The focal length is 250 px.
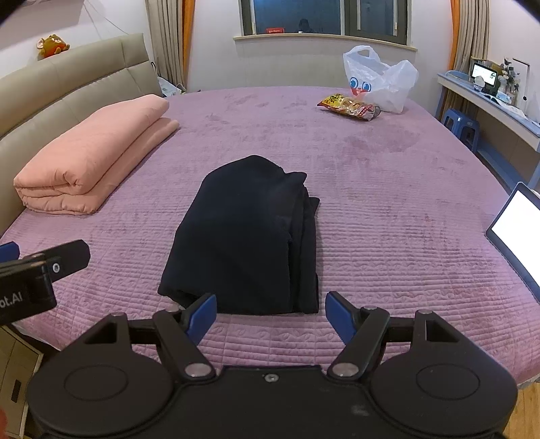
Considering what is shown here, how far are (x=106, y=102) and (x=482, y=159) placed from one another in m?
2.891

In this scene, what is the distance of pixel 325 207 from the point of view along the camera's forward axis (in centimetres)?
54.9

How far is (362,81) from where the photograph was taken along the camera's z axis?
3.672 feet

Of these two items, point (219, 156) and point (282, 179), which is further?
point (219, 156)

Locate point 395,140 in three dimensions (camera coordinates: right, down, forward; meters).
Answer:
(0.458, -0.354, 0.821)

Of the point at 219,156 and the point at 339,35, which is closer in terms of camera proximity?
the point at 219,156

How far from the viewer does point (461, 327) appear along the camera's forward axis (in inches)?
12.54

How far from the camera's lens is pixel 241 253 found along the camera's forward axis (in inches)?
14.84

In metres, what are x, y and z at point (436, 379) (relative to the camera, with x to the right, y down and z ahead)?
(0.041, 0.037, 0.045)

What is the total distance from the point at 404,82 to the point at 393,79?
0.199 ft

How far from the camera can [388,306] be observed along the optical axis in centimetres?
36.4

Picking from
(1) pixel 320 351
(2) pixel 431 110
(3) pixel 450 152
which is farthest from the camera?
(2) pixel 431 110

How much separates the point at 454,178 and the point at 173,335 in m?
0.870

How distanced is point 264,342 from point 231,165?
1.199ft

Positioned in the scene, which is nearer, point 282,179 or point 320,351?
point 320,351

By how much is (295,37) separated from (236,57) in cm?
56.6

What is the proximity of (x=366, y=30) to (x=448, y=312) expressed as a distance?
2.422 metres

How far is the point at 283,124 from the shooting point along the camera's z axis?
0.937m

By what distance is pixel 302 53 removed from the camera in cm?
177.7

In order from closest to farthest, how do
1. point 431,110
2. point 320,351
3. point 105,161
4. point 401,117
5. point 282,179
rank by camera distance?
point 320,351 → point 282,179 → point 105,161 → point 401,117 → point 431,110

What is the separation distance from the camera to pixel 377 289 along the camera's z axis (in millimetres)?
390

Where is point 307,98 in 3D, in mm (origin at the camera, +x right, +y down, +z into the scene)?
(184, -740, 1215)

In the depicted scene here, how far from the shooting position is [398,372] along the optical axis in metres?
0.051
